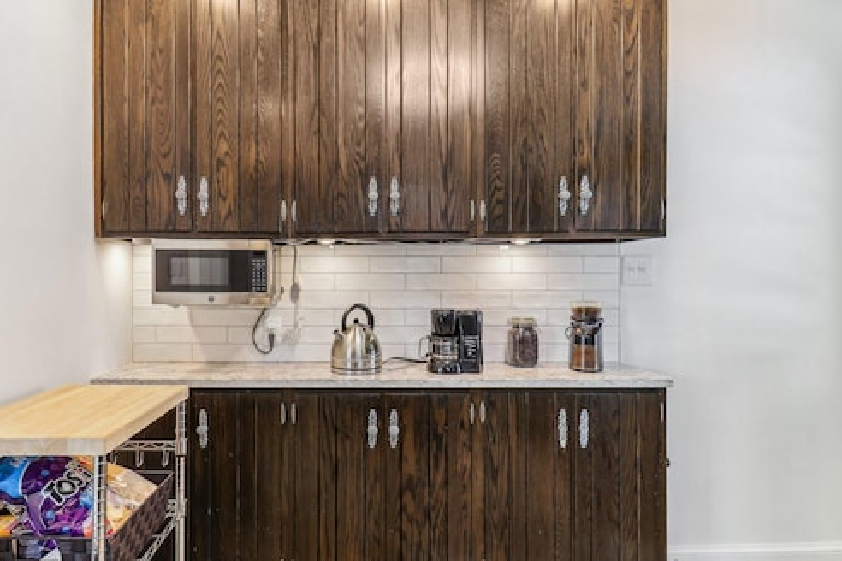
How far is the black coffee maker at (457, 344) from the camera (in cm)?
252.3
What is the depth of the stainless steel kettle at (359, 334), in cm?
244.1
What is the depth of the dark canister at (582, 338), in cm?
251.8
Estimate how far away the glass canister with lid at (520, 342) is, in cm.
265.2
